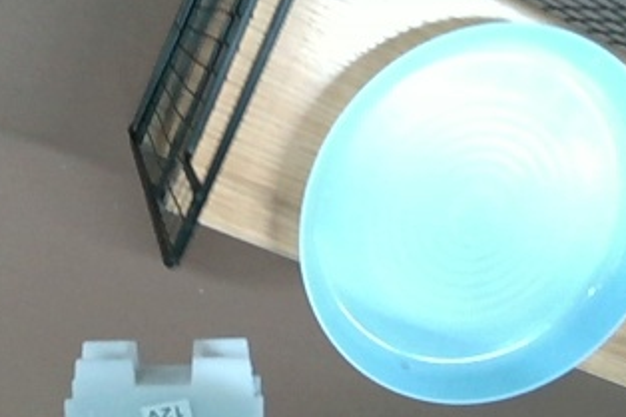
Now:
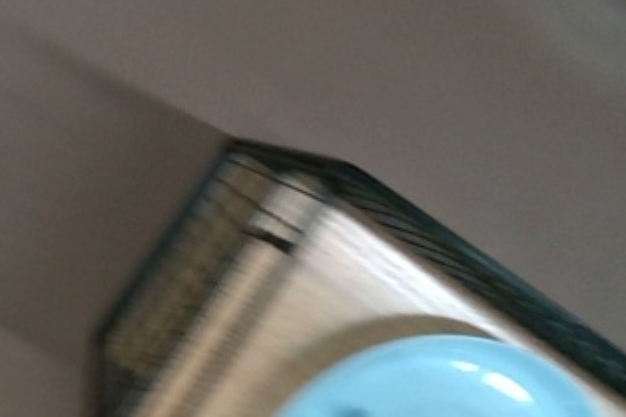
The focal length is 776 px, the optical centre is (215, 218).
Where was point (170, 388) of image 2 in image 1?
[215, 133]
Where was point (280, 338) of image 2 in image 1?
[311, 65]
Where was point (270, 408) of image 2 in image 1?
[315, 136]
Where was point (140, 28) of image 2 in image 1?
out of view
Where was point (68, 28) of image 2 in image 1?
out of view
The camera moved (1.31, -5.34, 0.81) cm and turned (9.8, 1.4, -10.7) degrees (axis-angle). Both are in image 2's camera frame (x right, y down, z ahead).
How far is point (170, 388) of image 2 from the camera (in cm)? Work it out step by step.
Same point in image 1: (215, 133)
Lens distortion: small
With the camera's turn undone = (215, 133) rotated by (-9.8, -1.4, 10.7) degrees = (200, 265)
Disparity in y = 265 - 388 = -123 px
Pixels from centre = 265 - 218 = 47 px
Depth = (focal length * move down - pixels from centre * move ahead) / disparity = (776 * (-5.34) - 47 * 0.81) / (-123) = (-4143.84 - 38.07) / (-123) = -4181.91 / (-123) = 34.0 cm
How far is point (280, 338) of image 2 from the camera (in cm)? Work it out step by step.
Same point in image 1: (311, 65)
Lens distortion: small
With the camera's turn undone = (311, 65) rotated by (-9.8, -1.4, 10.7) degrees = (304, 217)
Disparity in y = 217 - 338 = -121 px
Pixels from centre = 217 - 218 = -1 px
Depth = (focal length * move down - pixels from centre * move ahead) / disparity = (776 * (-5.34) - (-1) * 0.81) / (-121) = (-4143.84 - (-0.81)) / (-121) = -4143.03 / (-121) = 34.2 cm
